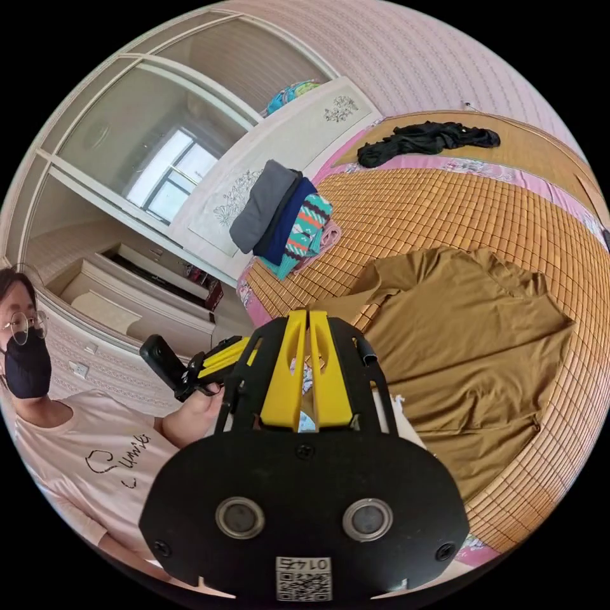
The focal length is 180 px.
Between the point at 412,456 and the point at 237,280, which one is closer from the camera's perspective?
the point at 412,456

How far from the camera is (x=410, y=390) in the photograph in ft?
0.986

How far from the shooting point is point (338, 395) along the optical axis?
0.066m

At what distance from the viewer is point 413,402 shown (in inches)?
11.25

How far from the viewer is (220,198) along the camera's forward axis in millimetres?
899

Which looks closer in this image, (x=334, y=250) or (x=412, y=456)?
(x=412, y=456)

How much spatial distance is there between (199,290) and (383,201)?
12.330 ft

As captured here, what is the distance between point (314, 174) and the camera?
1.050 meters

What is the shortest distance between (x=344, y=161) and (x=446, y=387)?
1.290m

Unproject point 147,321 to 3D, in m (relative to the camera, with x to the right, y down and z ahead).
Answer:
(-2.007, 0.137, 1.708)

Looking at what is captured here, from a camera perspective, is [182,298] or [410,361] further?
[182,298]

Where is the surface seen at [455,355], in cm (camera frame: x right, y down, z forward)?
(29.0, 8.7, 27.2)

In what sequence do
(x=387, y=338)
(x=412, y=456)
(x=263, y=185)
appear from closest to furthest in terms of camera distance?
(x=412, y=456) → (x=387, y=338) → (x=263, y=185)

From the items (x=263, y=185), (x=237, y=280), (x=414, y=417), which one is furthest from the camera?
(x=237, y=280)

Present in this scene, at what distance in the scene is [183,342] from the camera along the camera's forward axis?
2.011 meters

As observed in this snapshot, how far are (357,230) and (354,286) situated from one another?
0.240 meters

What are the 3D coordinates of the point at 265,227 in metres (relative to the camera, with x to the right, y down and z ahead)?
(-0.144, -0.292, 0.575)

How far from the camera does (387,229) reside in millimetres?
508

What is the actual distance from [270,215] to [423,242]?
1.597 feet

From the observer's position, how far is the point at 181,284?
306.2 cm

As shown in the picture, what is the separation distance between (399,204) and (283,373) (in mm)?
676

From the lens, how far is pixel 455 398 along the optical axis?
0.236 metres

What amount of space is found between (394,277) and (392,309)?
9.1 cm
